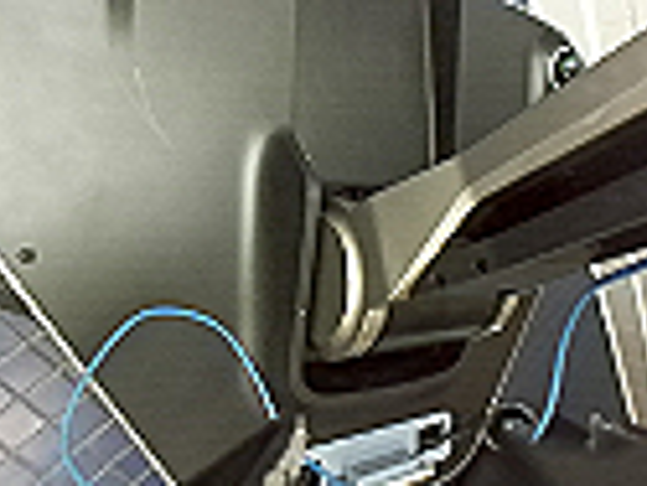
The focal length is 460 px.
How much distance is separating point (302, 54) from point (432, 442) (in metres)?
0.416

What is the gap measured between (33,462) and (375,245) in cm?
57.1

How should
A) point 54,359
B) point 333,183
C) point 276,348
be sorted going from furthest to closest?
point 54,359
point 333,183
point 276,348

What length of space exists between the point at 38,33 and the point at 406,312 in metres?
0.297

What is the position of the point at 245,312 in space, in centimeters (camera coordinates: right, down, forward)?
(-6.0, 5.5, 36.7)

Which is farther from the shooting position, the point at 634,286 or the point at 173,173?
the point at 634,286

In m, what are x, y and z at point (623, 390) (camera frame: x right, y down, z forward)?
(1.048, 0.516, 1.529)

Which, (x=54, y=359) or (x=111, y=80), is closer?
(x=111, y=80)

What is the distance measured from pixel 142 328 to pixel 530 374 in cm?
102.4

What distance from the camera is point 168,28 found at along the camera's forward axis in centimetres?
33.6

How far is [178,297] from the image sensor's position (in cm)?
34.2

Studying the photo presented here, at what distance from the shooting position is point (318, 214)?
35.0 cm

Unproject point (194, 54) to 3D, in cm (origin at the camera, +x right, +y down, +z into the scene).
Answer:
(-9.3, -13.6, 34.5)

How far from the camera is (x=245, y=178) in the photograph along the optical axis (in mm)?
364

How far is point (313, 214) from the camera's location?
1.133ft

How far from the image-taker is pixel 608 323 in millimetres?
1365

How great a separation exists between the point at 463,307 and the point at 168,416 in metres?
0.240

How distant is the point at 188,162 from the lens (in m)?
0.345

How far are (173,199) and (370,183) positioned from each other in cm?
20.0

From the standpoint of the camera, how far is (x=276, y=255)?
36.2 centimetres

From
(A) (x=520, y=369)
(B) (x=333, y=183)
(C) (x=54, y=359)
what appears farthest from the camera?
(A) (x=520, y=369)

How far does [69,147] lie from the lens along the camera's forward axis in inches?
12.11

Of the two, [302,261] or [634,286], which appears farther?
[634,286]
